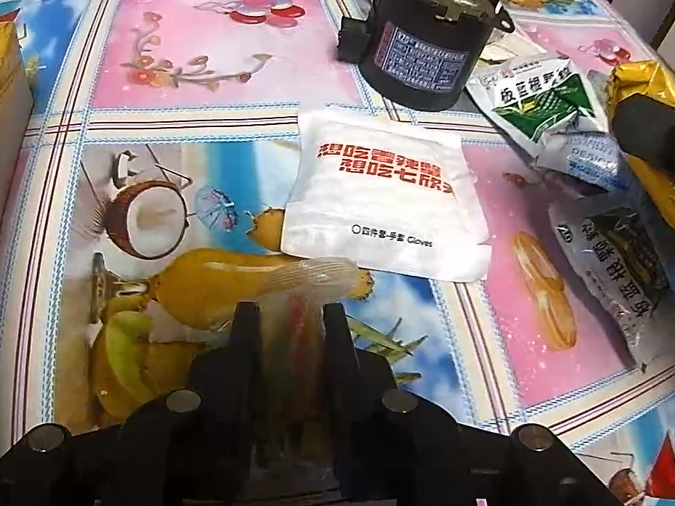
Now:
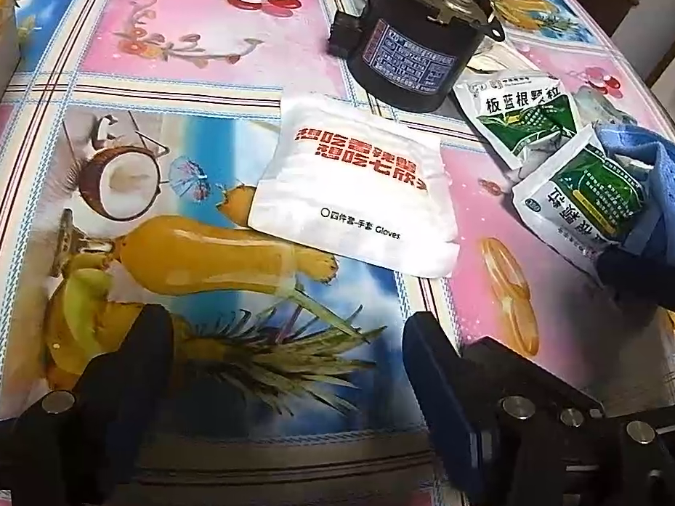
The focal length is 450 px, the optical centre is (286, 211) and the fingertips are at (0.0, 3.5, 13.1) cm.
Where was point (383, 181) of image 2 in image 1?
[410, 190]
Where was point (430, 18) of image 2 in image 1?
[438, 17]
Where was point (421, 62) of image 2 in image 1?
[434, 61]
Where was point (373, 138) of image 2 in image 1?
[395, 145]
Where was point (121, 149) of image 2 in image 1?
[144, 185]
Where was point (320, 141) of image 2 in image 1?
[343, 155]
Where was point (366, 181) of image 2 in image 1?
[393, 192]
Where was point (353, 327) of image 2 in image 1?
[394, 340]
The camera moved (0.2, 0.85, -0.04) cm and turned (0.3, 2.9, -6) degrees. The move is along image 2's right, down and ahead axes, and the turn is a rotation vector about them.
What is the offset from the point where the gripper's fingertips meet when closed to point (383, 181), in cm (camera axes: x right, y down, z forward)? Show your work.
In image 1: (410, 190)
Lens distortion: small
Without the rotation = (410, 190) rotated by (-0.3, -2.9, 6) degrees = (387, 204)
Shift in y = 204 - 181 = 23 px
Pixels from centre = 204 - 211 = -7 px
Depth = (focal length × move down - pixels from centre × move ahead) / shift = (450 × 0.85 - (-7) × (-0.04)) / 23 = (382.5 - 0.28) / 23 = 382.22 / 23 = 16.6 cm
Right of the camera = (x - centre x) × depth / focal length = (383 - 286) × 16.6 / 450 = 3.6 cm
Down from the camera = (y - centre y) × depth / focal length = (181 - 211) × 16.6 / 450 = -1.1 cm
From the fingertips = (right, down, depth) - fingertips = (3.6, -1.1, 16.6) - (0.0, 3.5, 13.1) = (3.6, -4.6, 3.5) cm
Between the fingers? no
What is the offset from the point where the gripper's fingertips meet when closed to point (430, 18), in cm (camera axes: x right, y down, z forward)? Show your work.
In image 1: (438, 17)
Lens distortion: too large to triangulate
Depth ≈ 17.3 cm
Right of the camera ≈ 6.2 cm
Down from the camera ≈ -8.3 cm
From the fingertips = (right, down, depth) - fingertips = (6.2, -8.3, 17.3) - (0.0, 3.5, 13.1) = (6.2, -11.8, 4.2) cm
Between the fingers? no
